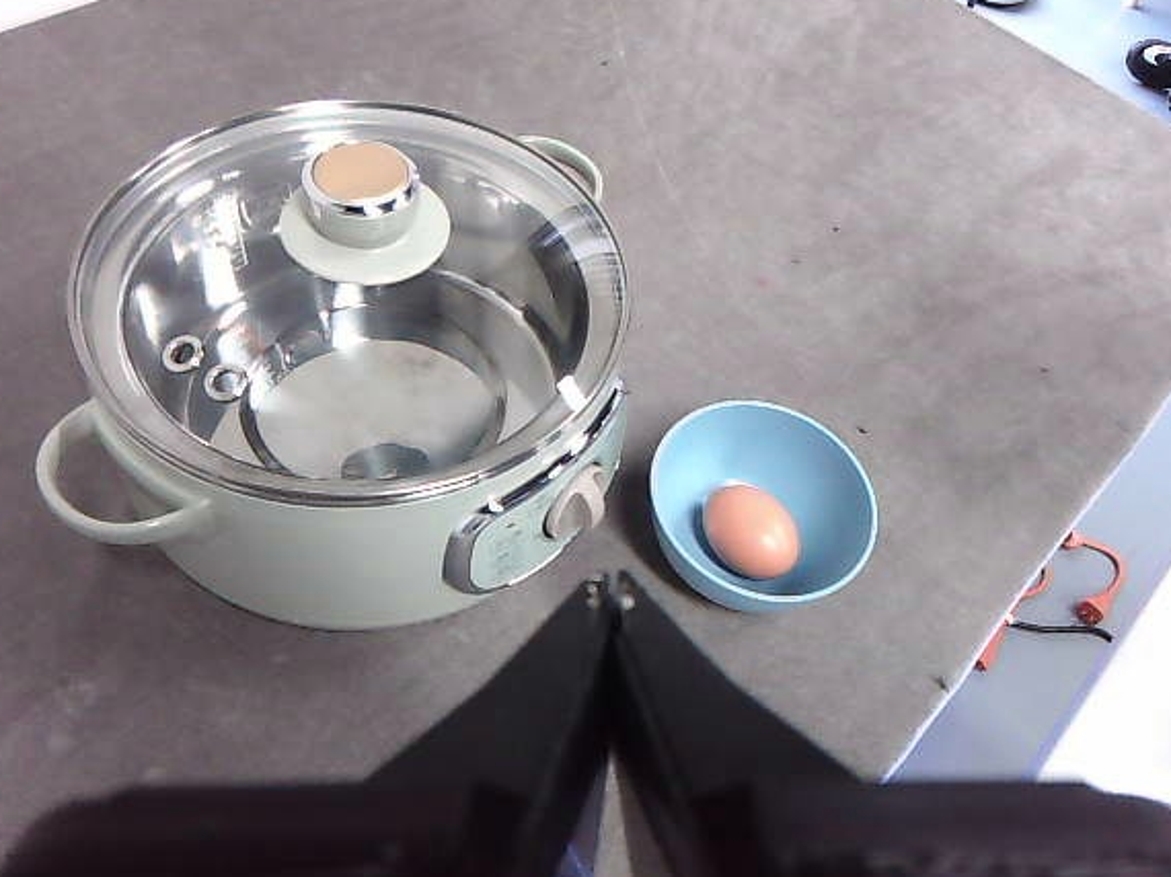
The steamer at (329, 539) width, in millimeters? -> About 240 mm, judging by the image.
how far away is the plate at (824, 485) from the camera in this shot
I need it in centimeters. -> It's 51.2 cm away.
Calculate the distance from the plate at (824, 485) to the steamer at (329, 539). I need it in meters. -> That's roughly 0.269 m.
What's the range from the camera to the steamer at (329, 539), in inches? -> Looks like 14.6 in.
